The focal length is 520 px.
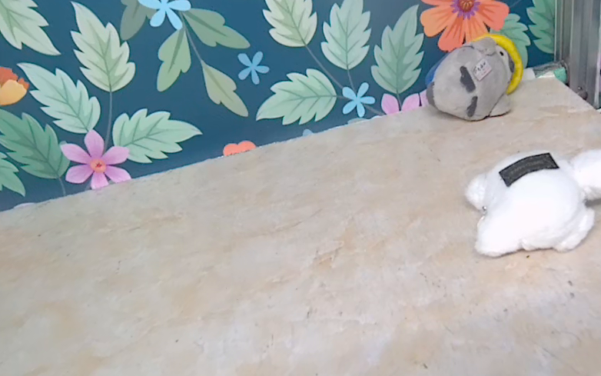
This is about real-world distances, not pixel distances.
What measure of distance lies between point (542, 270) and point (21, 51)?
1.455ft

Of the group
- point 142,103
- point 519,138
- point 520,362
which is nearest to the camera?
point 520,362

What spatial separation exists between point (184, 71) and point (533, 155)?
0.313m

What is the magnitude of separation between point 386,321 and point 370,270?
4.3 centimetres

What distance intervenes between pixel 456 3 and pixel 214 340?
34.4 cm

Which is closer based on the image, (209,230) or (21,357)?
(21,357)

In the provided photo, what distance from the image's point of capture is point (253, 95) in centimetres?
49.4

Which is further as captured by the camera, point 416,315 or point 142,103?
point 142,103

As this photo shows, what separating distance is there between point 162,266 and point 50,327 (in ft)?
0.246

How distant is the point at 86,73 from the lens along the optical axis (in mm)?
483

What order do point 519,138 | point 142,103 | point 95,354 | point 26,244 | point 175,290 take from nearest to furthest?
point 95,354, point 175,290, point 519,138, point 26,244, point 142,103

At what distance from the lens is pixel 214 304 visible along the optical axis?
1.086 feet

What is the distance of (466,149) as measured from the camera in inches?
16.06

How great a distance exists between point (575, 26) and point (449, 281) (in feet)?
0.982

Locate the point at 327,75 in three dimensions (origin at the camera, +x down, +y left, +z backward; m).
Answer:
(-0.097, -0.030, -0.487)

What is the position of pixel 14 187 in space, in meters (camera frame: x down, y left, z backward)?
(0.001, 0.260, -0.526)

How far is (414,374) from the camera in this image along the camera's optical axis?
0.248 metres

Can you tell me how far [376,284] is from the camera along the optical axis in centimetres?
30.6

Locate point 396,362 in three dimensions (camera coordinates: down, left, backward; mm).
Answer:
(83, -51, -257)

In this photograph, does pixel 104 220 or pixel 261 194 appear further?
pixel 104 220

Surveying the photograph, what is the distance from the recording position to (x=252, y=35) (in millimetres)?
472

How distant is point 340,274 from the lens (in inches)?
12.68

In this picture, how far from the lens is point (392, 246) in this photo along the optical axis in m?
0.331
